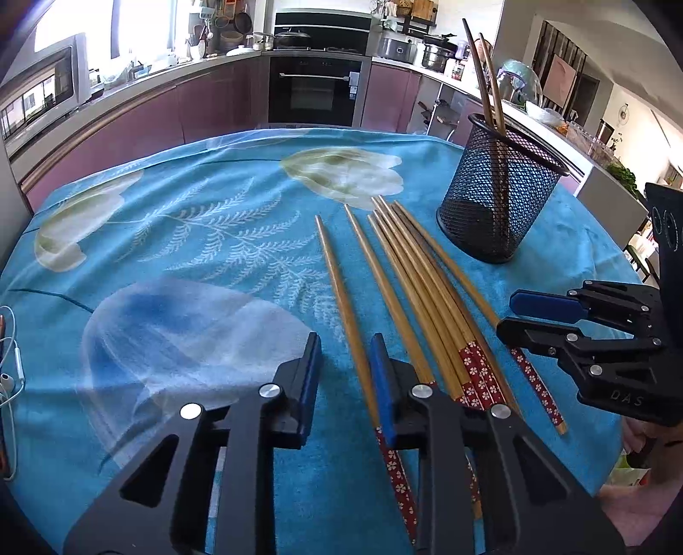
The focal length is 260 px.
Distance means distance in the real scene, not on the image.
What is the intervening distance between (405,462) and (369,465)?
0.017 metres

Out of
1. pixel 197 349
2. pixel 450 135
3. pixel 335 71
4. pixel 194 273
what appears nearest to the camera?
pixel 197 349

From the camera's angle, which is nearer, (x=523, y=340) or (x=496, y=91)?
(x=523, y=340)

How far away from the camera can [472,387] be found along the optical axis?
11.9cm

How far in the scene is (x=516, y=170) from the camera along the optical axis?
13.5 cm

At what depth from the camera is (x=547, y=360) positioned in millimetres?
136

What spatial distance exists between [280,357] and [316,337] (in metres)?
0.022

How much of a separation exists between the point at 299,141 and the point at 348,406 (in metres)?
0.270

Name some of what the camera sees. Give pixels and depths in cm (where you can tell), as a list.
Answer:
- table (192, 239): 16.4 cm
- oven (316, 89): 179.2 cm
- black mesh holder (499, 196)

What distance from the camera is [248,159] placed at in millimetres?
239

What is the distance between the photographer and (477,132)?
14.7 centimetres

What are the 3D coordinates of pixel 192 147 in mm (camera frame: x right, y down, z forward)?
(-178, -152, 245)

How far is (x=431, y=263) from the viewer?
0.175 m

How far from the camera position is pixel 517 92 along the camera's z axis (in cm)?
95.8

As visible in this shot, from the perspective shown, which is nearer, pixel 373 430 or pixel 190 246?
pixel 373 430

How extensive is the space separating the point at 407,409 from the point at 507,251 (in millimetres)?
171

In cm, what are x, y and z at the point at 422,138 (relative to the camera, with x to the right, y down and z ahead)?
(11.3, -19.8, 32.9)

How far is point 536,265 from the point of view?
0.199 meters
